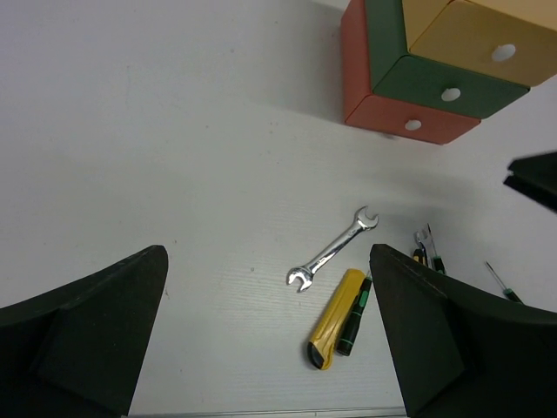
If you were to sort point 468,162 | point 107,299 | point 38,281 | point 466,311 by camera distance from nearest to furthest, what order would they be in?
point 466,311 → point 107,299 → point 38,281 → point 468,162

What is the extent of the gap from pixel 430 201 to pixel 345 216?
0.144 metres

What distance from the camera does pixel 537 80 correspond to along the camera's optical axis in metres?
0.394

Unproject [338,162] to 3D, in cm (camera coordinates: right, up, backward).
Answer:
(7.8, 7.0, -46.6)

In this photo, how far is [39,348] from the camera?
0.072 m

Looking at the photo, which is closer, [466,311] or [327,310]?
[466,311]

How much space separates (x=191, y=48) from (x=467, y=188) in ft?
1.487

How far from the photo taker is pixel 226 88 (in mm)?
447

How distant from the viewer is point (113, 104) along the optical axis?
394 millimetres

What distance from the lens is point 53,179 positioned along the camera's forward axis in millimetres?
351

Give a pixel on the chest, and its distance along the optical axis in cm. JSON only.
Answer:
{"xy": [374, 78], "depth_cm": 41.7}

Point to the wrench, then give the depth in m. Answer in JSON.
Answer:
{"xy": [330, 252], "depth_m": 0.420}

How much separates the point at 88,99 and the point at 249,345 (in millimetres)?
331

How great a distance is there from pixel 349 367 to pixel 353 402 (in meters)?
0.036

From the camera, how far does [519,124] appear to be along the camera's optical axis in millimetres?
610

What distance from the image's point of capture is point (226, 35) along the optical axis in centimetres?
47.3

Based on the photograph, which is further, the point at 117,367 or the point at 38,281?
the point at 38,281

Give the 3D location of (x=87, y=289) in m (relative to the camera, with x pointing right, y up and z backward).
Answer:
(-0.054, -0.021, -0.095)

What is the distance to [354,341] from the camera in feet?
1.304
